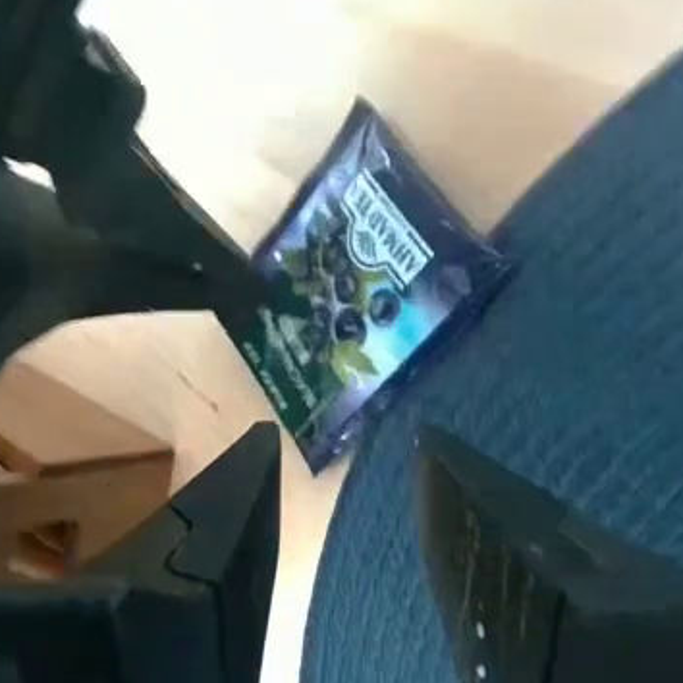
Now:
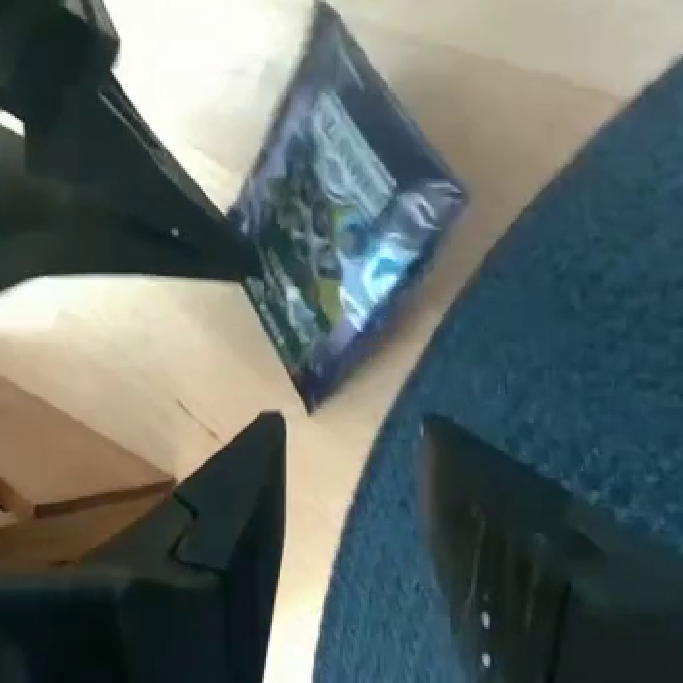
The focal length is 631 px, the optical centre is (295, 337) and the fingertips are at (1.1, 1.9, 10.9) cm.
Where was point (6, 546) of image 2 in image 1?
[12, 503]
